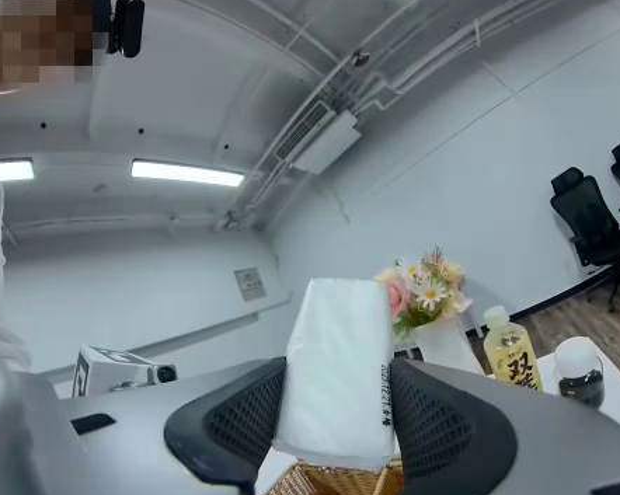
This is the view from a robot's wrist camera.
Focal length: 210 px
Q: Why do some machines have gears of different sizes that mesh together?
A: Gears of different sizes let a machine trade speed for turning force, or the other way around.
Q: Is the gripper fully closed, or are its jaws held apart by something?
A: The jaws are partly open, held apart by the white package between them.
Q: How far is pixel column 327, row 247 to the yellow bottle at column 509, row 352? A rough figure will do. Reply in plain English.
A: Estimated: 3.0 meters.
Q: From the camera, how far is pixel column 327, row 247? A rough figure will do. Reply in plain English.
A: 3.1 meters, roughly.
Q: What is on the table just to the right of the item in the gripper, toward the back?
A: It is a bunch of pink, white and yellow flowers in a white vase.
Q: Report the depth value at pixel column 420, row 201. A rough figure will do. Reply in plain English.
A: Around 2.2 meters.
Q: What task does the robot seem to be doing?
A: Moving a white package into or out of a basket
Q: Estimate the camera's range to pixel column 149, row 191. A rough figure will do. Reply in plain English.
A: Depth: 2.4 meters.
